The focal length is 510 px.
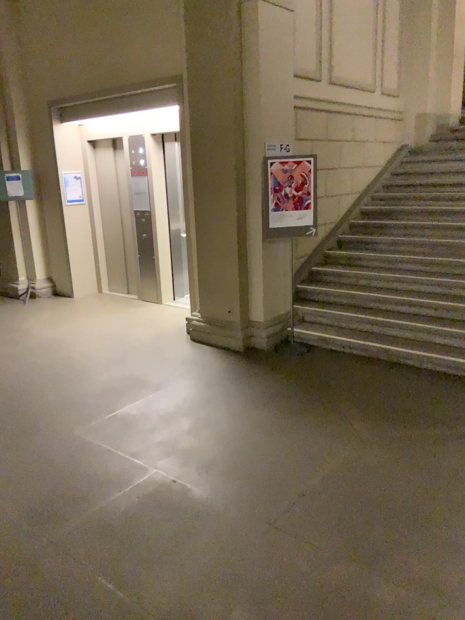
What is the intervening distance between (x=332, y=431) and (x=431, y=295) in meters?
2.15

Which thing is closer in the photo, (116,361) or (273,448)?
(273,448)

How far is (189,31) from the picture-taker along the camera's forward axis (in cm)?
470

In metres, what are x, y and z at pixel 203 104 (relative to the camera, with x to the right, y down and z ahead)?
(-0.26, -1.85, 4.77)

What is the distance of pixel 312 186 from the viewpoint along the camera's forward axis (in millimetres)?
4746

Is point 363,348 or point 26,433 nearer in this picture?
point 26,433

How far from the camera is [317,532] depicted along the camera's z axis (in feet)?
8.07

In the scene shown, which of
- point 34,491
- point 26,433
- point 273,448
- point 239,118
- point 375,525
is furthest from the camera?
point 239,118

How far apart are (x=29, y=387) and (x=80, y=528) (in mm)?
1984

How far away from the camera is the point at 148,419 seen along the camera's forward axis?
366cm

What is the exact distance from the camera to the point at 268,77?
15.3ft

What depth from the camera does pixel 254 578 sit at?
2195mm

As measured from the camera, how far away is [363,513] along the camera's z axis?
2584 mm

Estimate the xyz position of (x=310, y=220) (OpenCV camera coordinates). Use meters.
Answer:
(0.73, -0.77, 4.77)

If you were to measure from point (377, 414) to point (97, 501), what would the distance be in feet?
6.43

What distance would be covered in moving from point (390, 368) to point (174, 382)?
6.04 feet

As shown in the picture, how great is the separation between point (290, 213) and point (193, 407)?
1.97 m

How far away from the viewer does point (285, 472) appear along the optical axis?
2949 mm

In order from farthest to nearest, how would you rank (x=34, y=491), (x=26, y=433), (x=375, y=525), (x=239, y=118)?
(x=239, y=118), (x=26, y=433), (x=34, y=491), (x=375, y=525)

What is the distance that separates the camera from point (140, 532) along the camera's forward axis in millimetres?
2496

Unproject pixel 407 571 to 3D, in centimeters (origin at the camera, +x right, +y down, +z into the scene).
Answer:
(76, 116, 221)

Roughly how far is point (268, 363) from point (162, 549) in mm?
2456
